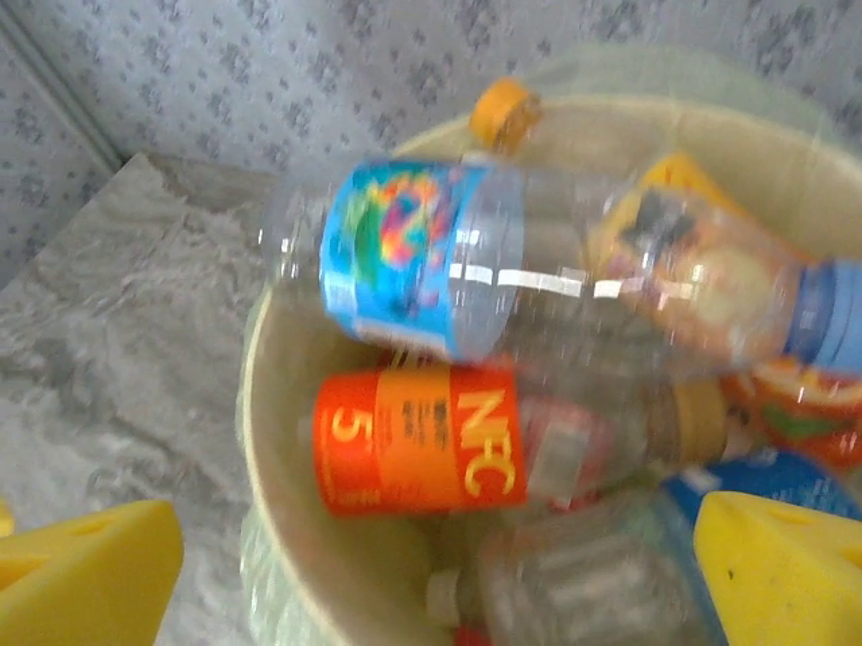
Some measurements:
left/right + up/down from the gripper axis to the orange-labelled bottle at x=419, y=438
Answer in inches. Left by 0.2 in, then down by 1.8 in
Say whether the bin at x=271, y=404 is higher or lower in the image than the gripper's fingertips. Higher
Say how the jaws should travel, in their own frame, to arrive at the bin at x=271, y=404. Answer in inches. Left by 2.4 in, then down by 1.5 in, then forward by 3.7 in
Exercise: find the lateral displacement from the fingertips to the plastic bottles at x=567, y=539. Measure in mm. Right by 48 mm
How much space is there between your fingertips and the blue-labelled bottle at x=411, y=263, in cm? Approx. 8.9 cm
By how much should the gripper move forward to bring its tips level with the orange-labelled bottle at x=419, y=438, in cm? Approx. 8.2 cm
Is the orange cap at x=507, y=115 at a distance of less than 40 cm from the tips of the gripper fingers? Yes
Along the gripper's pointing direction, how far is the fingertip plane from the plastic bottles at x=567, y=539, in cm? Approx. 6.7 cm
